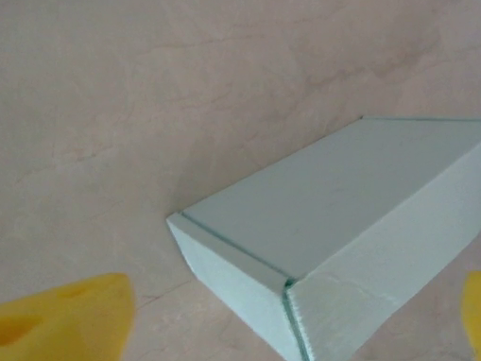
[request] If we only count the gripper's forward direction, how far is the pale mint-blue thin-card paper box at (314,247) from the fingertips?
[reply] ~3.2 centimeters
